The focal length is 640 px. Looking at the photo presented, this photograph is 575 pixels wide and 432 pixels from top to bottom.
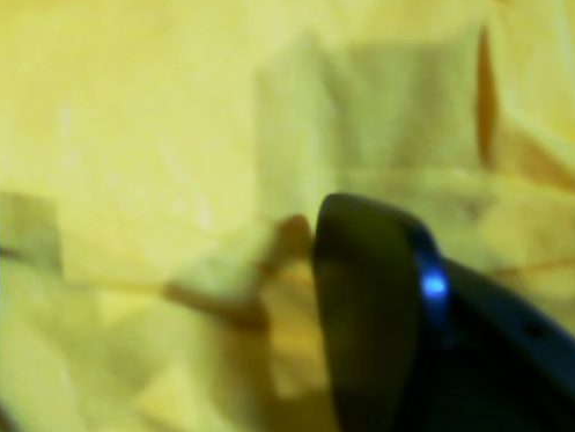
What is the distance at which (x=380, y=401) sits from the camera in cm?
9.3

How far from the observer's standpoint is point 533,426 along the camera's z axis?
0.072 m

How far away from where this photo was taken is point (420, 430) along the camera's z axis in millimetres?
91

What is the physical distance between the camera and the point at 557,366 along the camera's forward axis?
0.237 feet

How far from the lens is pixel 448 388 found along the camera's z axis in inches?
3.35
